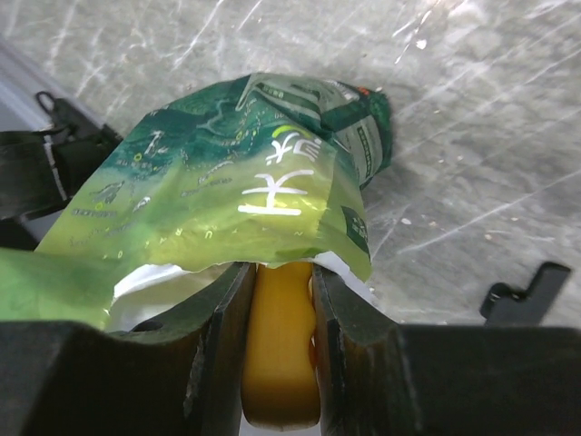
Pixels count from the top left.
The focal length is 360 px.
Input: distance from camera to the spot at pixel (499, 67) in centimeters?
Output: approx. 24.9 cm
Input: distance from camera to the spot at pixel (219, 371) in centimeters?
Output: approx. 7.5 cm
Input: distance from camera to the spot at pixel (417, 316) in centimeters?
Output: approx. 34.0 cm
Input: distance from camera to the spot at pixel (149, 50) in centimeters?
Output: approx. 37.9 cm
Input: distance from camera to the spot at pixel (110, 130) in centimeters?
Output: approx. 44.2 cm
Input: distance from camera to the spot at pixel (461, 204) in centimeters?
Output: approx. 29.0 cm
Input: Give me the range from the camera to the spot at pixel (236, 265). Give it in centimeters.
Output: approx. 12.3 cm
